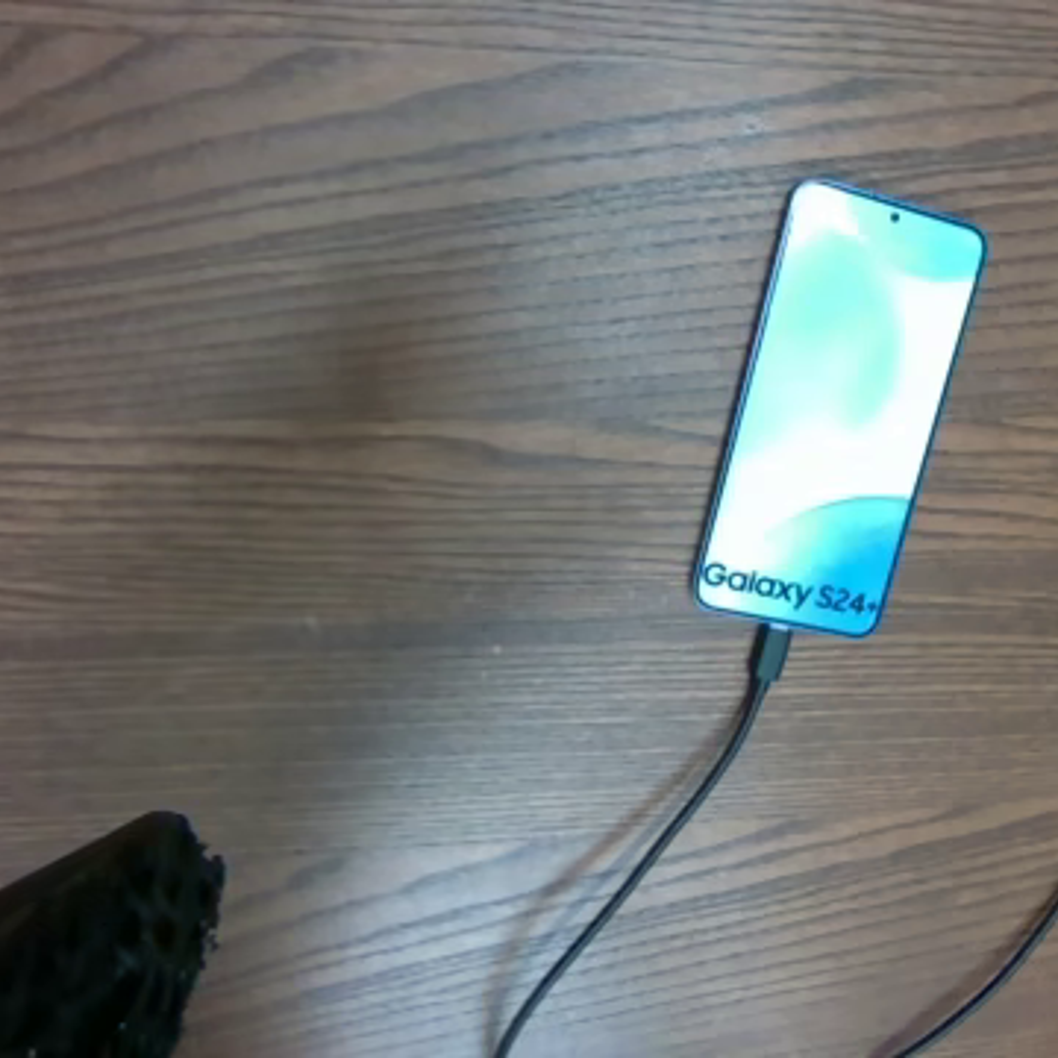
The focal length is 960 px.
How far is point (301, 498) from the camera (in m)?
0.331
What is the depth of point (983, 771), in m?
0.403
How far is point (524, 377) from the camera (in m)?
0.336
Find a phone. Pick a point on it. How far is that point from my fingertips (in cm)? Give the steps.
Where the fingertips would meet: at (663, 869), depth ≈ 9.5 cm
Phone: at (877, 277), depth ≈ 34.0 cm
Ahead = object depth - fingertip depth = 34.0 - 9.5 = 24.5 cm
Right of the fingertips ≈ 7.4 cm
Down from the fingertips ≈ -12.4 cm
Distance = sqrt(ahead^2 + right^2 + down^2) = sqrt(24.5^2 + 7.4^2 + (-12.4)^2) = 28.4 cm
